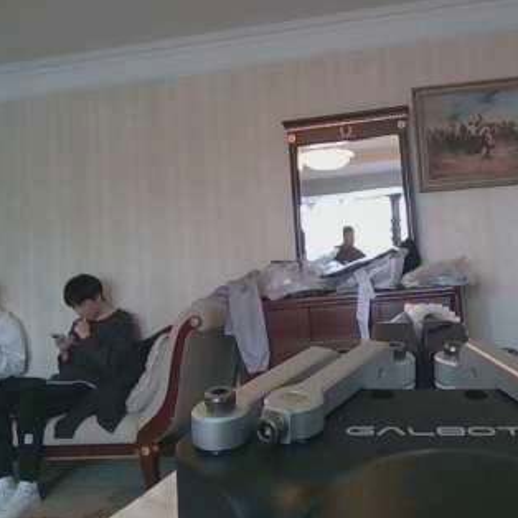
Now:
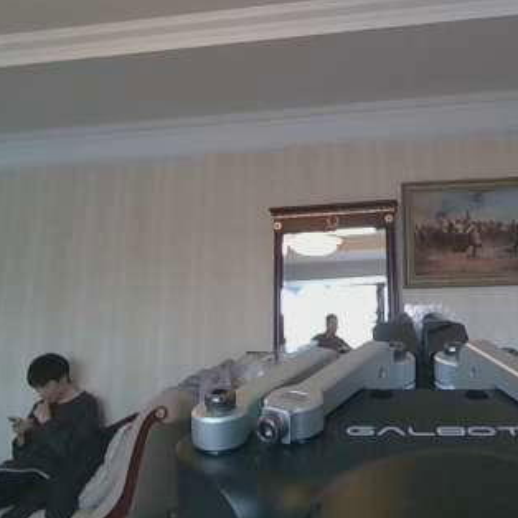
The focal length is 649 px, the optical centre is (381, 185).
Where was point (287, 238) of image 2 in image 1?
[302, 151]
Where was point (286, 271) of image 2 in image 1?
[302, 185]
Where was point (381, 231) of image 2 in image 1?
[394, 139]
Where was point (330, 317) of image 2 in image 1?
[347, 230]
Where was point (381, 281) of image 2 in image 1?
[396, 191]
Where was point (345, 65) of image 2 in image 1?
out of view
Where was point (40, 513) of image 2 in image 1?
[92, 418]
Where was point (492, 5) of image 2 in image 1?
out of view
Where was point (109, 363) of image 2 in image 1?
[140, 281]
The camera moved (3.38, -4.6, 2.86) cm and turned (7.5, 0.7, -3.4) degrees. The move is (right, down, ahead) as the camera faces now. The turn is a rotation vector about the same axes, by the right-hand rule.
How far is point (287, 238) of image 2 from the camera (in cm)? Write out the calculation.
Same point in image 1: (302, 151)
Lens distortion: small
With the camera's turn undone = (302, 151) rotated by (-7.5, -0.7, 3.4) degrees = (293, 231)
Disparity in y = 231 - 238 = -7 px, too small to triangulate
Depth by eye ≈ 379.9 cm
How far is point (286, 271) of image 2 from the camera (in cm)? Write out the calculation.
Same point in image 1: (302, 185)
Lens distortion: small
With the camera's turn undone = (302, 185) rotated by (-7.5, -0.7, 3.4) degrees = (291, 265)
Disparity in y = 265 - 271 = -6 px, too small to triangulate
Depth by eye ≈ 375.2 cm
